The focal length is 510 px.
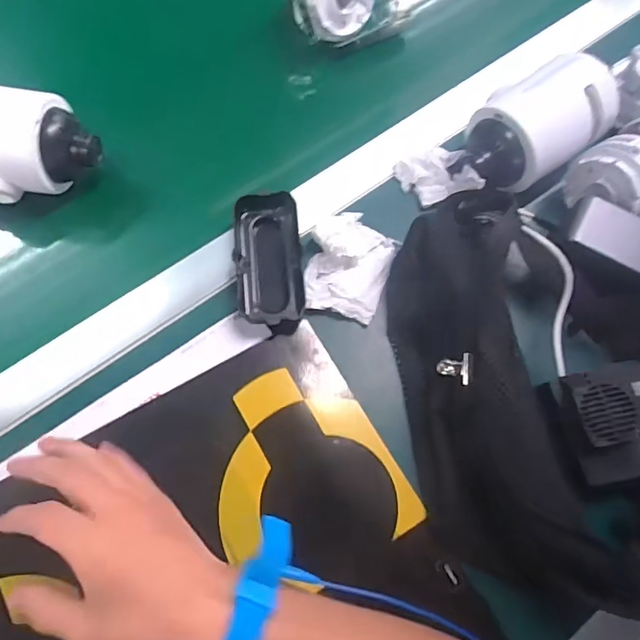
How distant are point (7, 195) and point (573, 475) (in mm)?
472

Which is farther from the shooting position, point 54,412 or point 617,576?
point 54,412

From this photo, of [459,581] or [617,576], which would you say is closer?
[617,576]

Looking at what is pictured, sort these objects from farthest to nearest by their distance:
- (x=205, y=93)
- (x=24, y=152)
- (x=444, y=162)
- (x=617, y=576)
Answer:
1. (x=205, y=93)
2. (x=444, y=162)
3. (x=24, y=152)
4. (x=617, y=576)

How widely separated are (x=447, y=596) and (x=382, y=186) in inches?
12.64

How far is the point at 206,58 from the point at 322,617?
23.12 inches

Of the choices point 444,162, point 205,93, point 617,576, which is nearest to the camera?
point 617,576

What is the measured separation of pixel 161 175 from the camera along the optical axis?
630mm

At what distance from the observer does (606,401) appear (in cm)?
34.1

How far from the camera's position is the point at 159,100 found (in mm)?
608

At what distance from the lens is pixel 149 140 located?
61.9 centimetres

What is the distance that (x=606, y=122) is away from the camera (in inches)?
15.30

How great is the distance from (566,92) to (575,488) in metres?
0.288

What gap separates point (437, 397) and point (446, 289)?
0.075 m

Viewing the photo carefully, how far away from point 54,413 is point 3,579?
4.33 inches

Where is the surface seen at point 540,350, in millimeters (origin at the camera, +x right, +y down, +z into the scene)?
(175, 25, 403)

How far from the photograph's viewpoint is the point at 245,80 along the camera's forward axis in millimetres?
617

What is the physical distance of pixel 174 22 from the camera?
22.72 inches

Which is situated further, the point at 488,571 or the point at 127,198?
the point at 127,198

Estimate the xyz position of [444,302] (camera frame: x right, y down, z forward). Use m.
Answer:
(0.085, -0.012, 0.348)

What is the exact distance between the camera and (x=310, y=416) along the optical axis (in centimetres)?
37.5

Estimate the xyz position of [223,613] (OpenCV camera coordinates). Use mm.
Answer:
(-52, 157, 272)

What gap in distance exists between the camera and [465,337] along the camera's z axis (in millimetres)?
335
